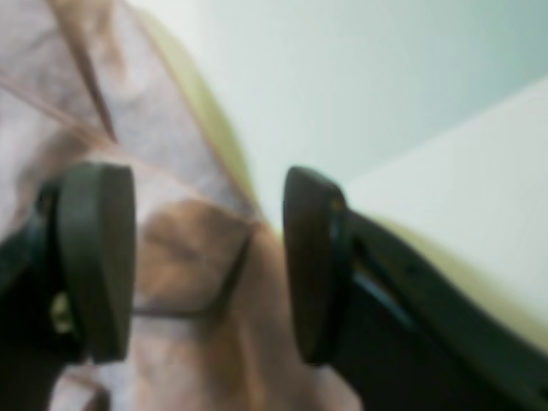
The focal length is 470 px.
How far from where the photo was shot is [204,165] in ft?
0.405

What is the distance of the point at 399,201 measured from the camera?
0.132 meters

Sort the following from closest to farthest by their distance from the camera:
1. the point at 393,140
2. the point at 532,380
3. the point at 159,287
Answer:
the point at 532,380 → the point at 159,287 → the point at 393,140

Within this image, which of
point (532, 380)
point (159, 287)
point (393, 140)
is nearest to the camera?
point (532, 380)

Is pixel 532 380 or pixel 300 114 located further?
pixel 300 114

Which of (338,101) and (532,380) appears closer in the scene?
(532,380)

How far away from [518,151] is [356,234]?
71mm

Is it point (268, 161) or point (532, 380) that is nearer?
point (532, 380)

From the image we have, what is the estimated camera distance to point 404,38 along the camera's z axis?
141mm

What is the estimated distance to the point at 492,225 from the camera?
0.432 feet

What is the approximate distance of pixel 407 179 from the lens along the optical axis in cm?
13.3

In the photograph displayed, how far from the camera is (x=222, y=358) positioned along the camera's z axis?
4.23 inches

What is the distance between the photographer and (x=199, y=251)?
0.108 m

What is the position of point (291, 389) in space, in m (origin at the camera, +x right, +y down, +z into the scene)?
(0.004, 0.043, 0.108)

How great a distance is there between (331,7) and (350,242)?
8.4 cm

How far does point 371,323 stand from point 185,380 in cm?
4.8

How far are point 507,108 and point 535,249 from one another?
3.9 cm

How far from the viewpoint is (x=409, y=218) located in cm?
13.1

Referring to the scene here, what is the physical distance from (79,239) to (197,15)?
8.9 cm

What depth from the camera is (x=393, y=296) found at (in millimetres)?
76

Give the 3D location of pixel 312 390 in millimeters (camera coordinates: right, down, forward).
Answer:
(9, 43, 108)

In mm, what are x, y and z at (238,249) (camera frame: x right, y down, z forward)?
(-9, 10, 111)

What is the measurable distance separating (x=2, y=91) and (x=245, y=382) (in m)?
0.091
